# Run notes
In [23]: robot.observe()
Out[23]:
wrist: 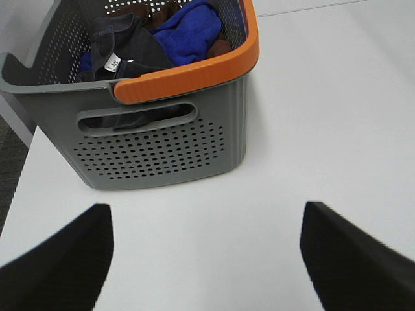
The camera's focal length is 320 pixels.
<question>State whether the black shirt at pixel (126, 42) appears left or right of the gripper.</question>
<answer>Left</answer>
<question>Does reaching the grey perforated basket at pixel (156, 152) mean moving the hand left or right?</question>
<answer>Left</answer>
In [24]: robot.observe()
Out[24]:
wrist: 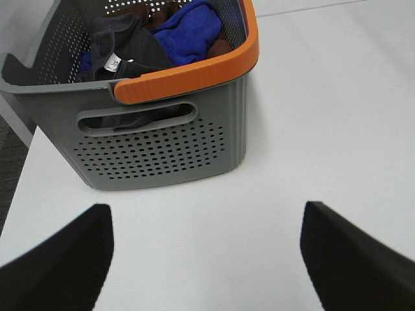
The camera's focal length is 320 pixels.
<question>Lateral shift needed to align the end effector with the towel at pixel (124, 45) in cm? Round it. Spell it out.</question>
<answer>Left: twelve centimetres</answer>
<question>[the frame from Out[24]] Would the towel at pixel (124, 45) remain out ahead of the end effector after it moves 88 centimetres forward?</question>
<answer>No</answer>
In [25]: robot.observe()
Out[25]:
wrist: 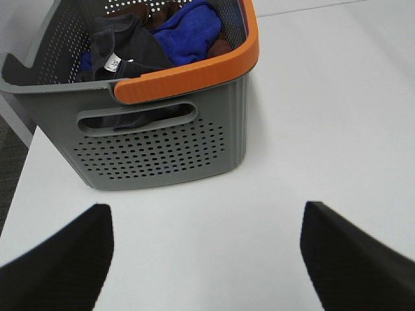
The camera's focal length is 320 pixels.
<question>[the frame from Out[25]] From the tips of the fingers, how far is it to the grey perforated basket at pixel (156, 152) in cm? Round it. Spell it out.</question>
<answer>Twenty-six centimetres</answer>
